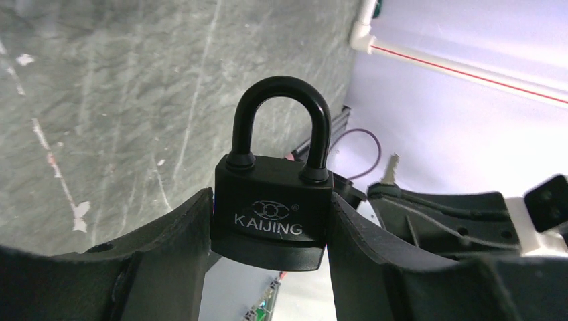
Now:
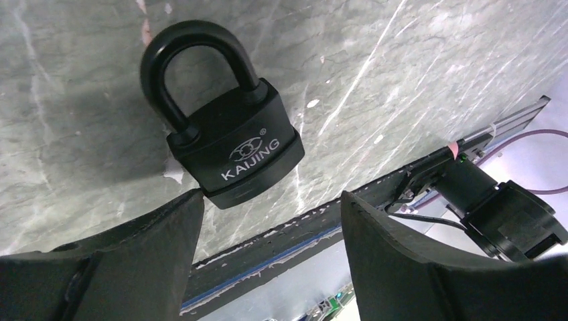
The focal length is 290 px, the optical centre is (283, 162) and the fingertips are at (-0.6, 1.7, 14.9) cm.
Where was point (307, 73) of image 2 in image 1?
[150, 149]
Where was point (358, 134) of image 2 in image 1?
[203, 170]
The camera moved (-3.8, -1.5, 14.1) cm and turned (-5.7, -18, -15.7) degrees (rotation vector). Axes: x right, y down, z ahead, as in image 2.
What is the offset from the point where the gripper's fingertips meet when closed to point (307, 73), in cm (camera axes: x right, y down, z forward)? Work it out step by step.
Same point in image 1: (150, 149)
Lens distortion: small
Without the rotation = (150, 149) rotated by (5.7, 18, 15.7) degrees = (259, 101)
Parallax in x = 259 - 307 = -48 px
Pixels from centre = 259 - 283 = -24 px
Depth = (focal length * move right - pixels from centre * move ahead) / parallax = (290 * (-3.8) - (-24) * 14.1) / (-48) = (-1102 - (-338.4)) / (-48) = -763.6 / (-48) = 15.9 cm
Right of the camera = (x - centre x) * depth / focal length = (307 - 283) * 15.9 / 290 = 1.3 cm
Down from the camera = (y - centre y) * depth / focal length = (73 - 162) * 15.9 / 290 = -4.9 cm
From the fingertips = (right, down, depth) - fingertips = (1.3, -4.9, 15.9) - (-0.6, 1.7, 14.9) = (1.9, -6.6, 1.0) cm
Between the fingers? no
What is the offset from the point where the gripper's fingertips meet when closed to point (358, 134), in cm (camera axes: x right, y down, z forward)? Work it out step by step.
Same point in image 1: (203, 170)
Lens distortion: small
Without the rotation = (203, 170) rotated by (5.7, 18, 15.7) degrees = (300, 132)
Parallax in x = 300 - 358 = -58 px
Pixels from centre = 300 - 283 = 17 px
Depth = (focal length * move right - pixels from centre * move ahead) / parallax = (290 * (-3.8) - 17 * 14.1) / (-58) = (-1102 - 239.7) / (-58) = -1341.7 / (-58) = 23.1 cm
Right of the camera = (x - centre x) * depth / focal length = (358 - 283) * 23.1 / 290 = 6.0 cm
Down from the camera = (y - centre y) * depth / focal length = (134 - 162) * 23.1 / 290 = -2.2 cm
From the fingertips = (right, down, depth) - fingertips = (6.0, -2.2, 23.1) - (-0.6, 1.7, 14.9) = (6.6, -3.9, 8.2) cm
Between the fingers? no
